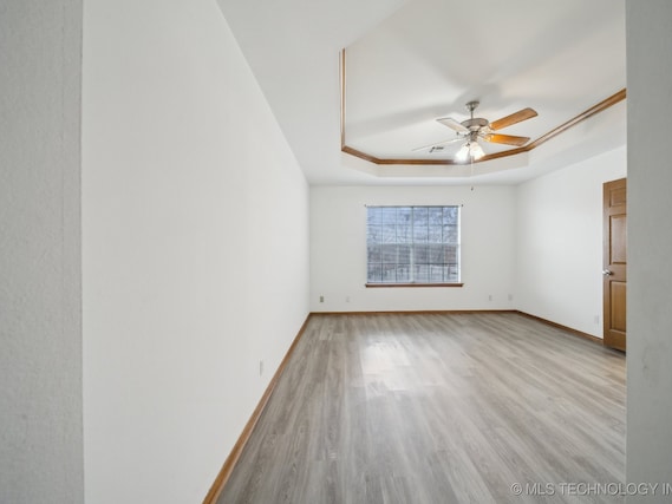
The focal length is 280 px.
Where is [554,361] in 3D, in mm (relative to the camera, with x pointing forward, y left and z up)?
(2847, -2305, -1155)

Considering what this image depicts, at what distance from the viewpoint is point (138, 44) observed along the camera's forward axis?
2.80ft

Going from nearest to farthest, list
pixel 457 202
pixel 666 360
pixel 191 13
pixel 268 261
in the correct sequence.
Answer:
pixel 666 360 → pixel 191 13 → pixel 268 261 → pixel 457 202

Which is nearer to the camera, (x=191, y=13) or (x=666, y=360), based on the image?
(x=666, y=360)

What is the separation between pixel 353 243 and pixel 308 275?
100 cm

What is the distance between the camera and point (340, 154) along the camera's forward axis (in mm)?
3612

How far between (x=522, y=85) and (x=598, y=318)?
10.1 feet

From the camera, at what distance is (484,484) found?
1.36 metres

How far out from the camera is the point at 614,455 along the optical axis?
152 cm

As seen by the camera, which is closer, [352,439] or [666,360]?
[666,360]

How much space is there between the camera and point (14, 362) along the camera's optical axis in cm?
46

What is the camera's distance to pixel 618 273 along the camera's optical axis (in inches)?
125

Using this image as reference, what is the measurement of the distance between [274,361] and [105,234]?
2006 mm

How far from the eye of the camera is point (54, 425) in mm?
502

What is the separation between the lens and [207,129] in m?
1.27

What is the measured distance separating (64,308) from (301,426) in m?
1.70

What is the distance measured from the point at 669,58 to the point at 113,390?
1.57m

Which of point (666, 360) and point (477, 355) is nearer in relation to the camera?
point (666, 360)

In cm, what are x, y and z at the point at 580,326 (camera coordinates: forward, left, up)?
(371, -337, -102)

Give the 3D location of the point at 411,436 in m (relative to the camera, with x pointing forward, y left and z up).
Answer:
(1.72, -0.48, -1.15)

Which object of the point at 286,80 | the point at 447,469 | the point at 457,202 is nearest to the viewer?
the point at 447,469

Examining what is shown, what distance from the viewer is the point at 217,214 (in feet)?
4.53

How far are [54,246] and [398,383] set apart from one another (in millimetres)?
2474
